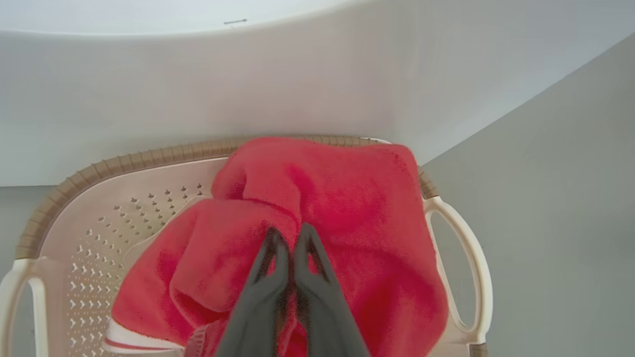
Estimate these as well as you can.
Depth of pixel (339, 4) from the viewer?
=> 14.3 cm
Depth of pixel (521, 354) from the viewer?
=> 42.8 cm
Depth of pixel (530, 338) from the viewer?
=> 44.1 cm
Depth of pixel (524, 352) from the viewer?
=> 43.0 cm
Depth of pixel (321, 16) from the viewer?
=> 14.5 cm
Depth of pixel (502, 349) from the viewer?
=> 41.7 cm
